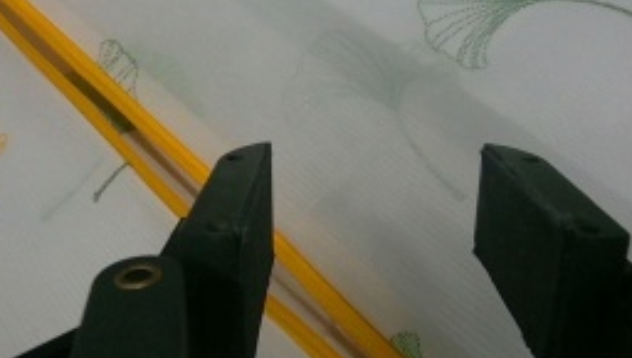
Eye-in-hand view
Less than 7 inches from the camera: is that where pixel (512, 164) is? yes
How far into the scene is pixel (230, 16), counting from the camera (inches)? approximately 6.8 inches
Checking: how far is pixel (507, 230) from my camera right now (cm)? approximately 8.7 centimetres
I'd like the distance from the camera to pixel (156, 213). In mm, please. approximately 151 millimetres
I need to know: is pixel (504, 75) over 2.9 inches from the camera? yes
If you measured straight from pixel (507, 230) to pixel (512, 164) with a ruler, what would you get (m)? approximately 0.011 metres
